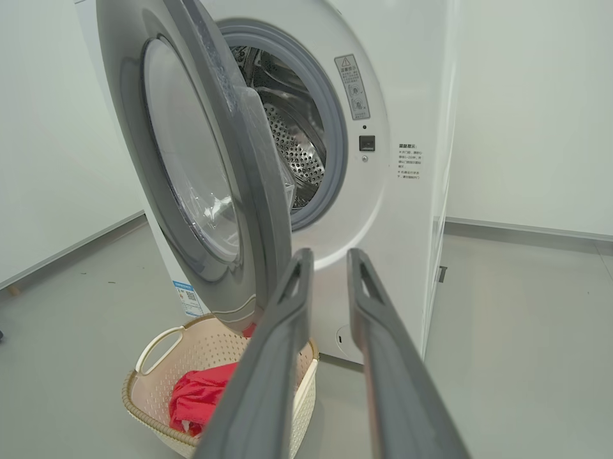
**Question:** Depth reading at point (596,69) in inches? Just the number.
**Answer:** 27.5

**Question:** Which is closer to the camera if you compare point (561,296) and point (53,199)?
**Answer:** point (561,296)

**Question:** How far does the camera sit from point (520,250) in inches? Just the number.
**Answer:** 37.6

